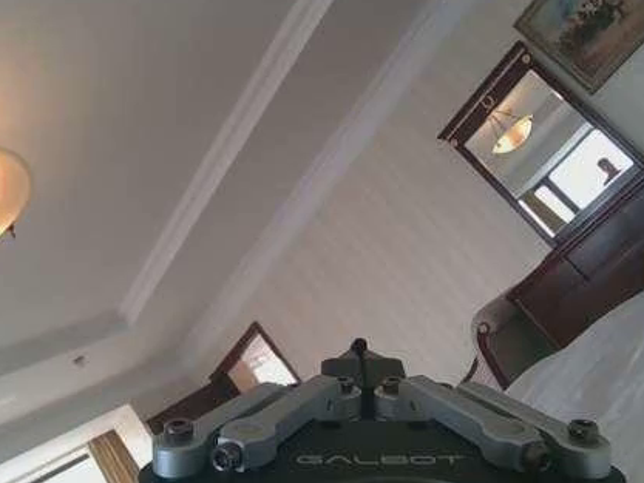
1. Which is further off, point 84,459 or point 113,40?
point 84,459
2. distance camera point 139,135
296 cm
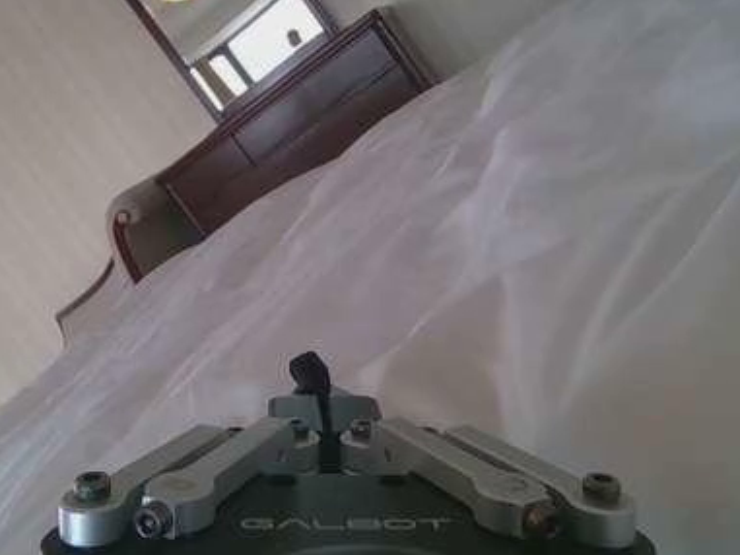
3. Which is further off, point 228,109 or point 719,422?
point 228,109
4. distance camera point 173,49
331 cm
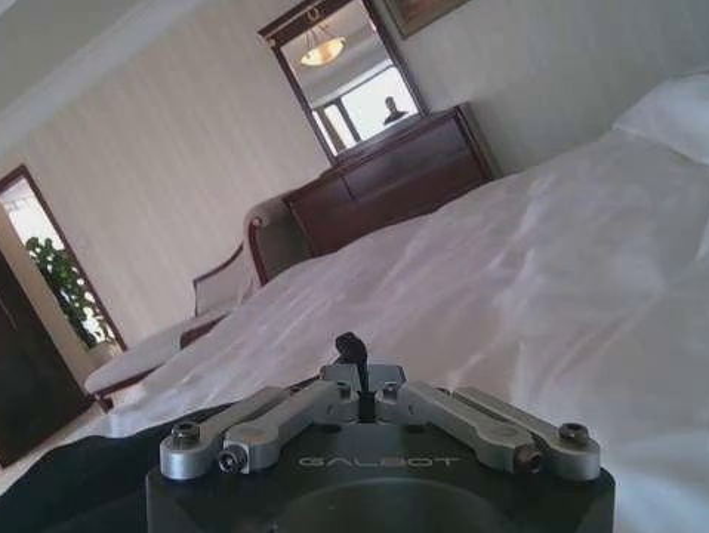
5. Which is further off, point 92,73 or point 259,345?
point 92,73
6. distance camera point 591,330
50 cm
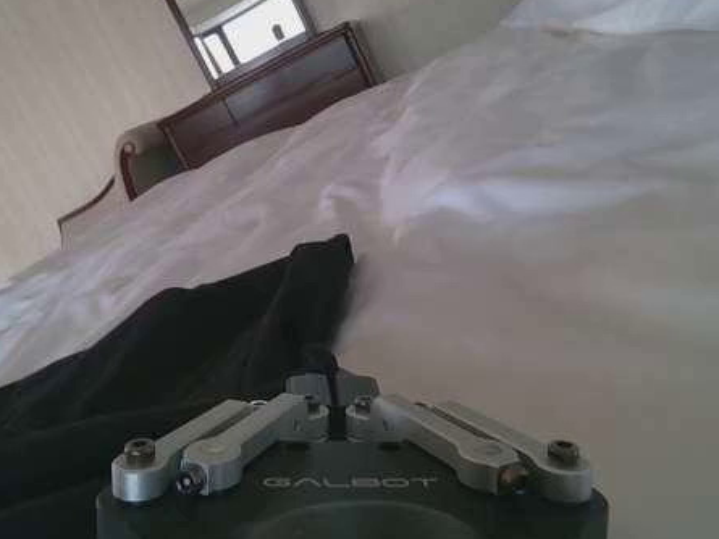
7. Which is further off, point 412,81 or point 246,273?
point 412,81
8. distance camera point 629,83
44 cm
